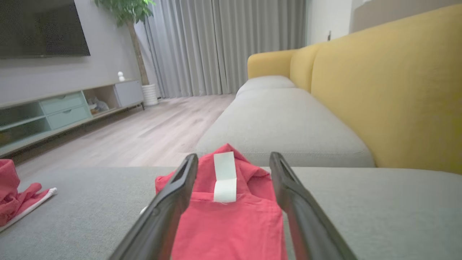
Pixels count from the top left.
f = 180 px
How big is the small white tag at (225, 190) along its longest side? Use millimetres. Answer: 59 millimetres
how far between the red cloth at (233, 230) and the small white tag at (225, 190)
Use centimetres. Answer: 4.2 centimetres
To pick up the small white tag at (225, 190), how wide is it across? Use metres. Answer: 0.025 metres
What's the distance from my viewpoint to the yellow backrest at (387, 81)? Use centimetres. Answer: 47.1 centimetres
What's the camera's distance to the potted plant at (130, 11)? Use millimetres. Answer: 2594 millimetres
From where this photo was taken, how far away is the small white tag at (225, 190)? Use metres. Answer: 0.205 metres
